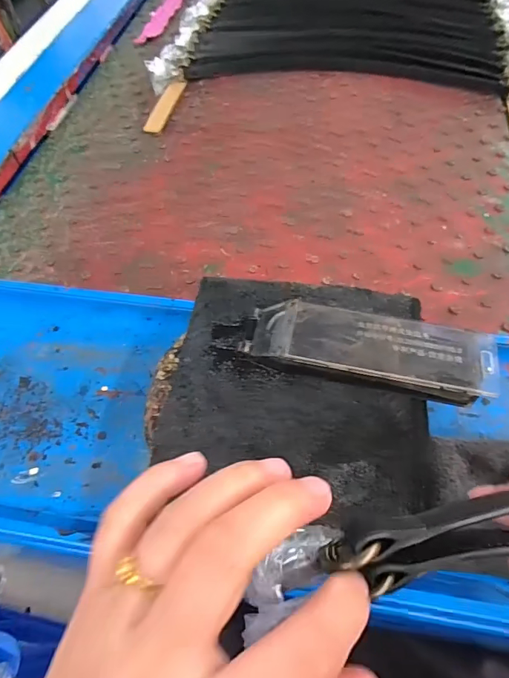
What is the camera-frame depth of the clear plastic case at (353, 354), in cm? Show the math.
Edge pixels: (253, 328), (499, 374)
Real size across the line of sight: about 15.3 cm
Size in the image = sqrt((499 - 253)^2 + (374 - 328)^2) = 250 px
Focal length: about 440 px
Depth = focal length * real size / size in the image = 440 * 15.3 / 250 = 26.9 cm
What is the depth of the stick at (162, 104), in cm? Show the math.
Edge pixels: (179, 80), (149, 134)
Real size across the line of sight: about 8.3 cm
Size in the image = sqrt((179 - 149)^2 + (134 - 80)^2) = 62 px
Depth = focal length * real size / size in the image = 440 * 8.3 / 62 = 58.9 cm
